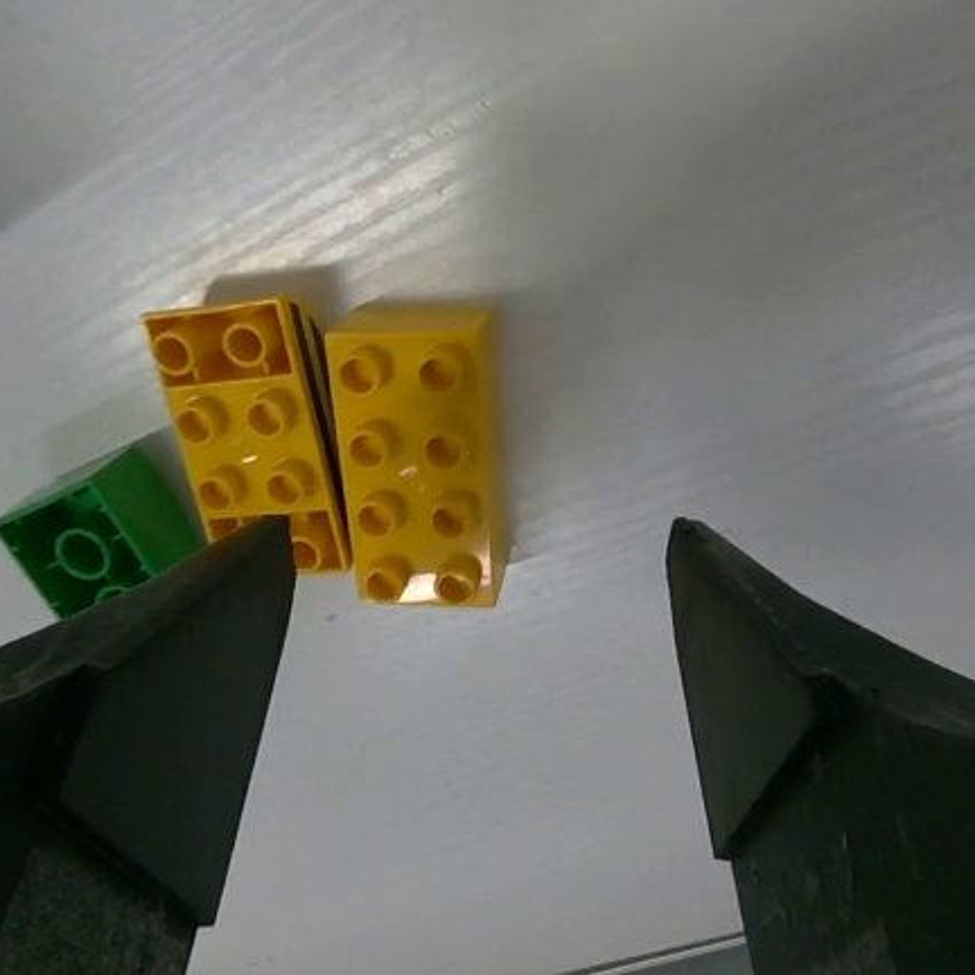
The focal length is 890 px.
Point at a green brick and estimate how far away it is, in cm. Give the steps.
Position in the image: (86, 536)
Edges: (27, 576), (175, 488)
Size in pixels = sqrt((175 - 27)**2 + (576 - 488)**2) = 172 px
Real size ~ 3.8 cm
Depth = focal length * real size / size in pixels = 890 * 3.8 / 172 = 19.7 cm
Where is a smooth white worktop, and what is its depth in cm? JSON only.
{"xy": [856, 163], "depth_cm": 16.9}
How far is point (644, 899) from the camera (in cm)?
24.9
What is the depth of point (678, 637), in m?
0.14
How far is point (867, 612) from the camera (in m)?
0.20
